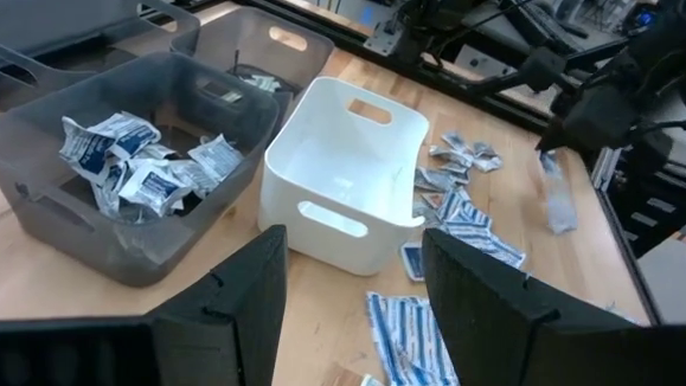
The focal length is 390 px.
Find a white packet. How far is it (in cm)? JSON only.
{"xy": [88, 143], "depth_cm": 30.8}
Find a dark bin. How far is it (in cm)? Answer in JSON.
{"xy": [161, 83], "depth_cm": 38.5}
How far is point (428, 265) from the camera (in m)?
0.100
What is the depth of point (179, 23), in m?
0.459
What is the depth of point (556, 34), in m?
0.909
